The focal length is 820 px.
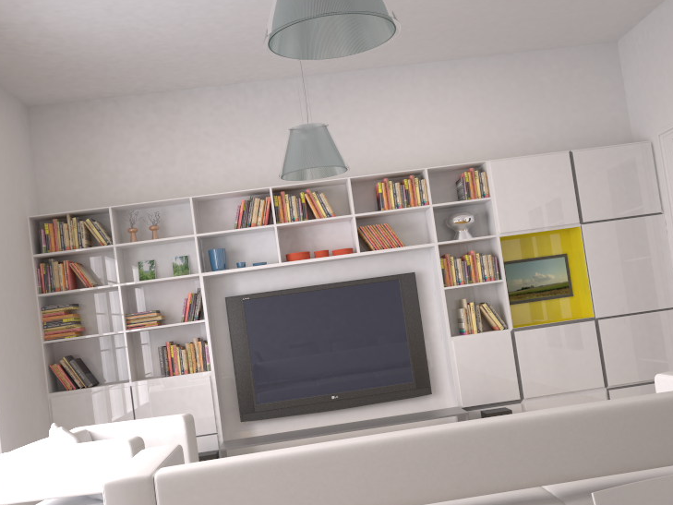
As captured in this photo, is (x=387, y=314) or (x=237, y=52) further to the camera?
(x=387, y=314)

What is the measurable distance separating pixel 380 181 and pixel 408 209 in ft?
1.48

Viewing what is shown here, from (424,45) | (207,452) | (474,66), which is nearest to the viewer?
(207,452)

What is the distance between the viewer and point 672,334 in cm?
698

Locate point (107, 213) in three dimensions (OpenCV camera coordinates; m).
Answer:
(-1.97, -0.33, 7.13)

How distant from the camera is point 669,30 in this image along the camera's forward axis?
6.59 metres

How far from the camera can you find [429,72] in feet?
24.5

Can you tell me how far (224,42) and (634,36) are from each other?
363cm

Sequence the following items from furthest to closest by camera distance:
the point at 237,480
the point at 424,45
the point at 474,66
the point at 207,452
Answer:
the point at 474,66 → the point at 424,45 → the point at 207,452 → the point at 237,480

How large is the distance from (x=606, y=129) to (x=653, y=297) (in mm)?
1624

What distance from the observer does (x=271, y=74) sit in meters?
7.22

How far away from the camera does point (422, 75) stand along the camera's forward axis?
746 centimetres

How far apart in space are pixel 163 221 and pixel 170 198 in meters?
0.24

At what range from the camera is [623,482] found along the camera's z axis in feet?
10.5

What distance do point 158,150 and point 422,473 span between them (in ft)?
16.3

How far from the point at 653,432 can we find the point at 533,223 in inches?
160

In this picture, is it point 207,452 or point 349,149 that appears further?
point 349,149

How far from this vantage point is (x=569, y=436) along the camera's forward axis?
3.05 m

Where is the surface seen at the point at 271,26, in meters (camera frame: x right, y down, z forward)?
(-0.21, -0.73, 2.65)

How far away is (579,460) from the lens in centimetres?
304

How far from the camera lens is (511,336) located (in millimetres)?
6929

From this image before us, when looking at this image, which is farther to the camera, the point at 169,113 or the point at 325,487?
the point at 169,113

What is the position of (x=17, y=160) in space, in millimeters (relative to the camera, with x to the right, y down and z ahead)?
(-2596, -750, 6741)
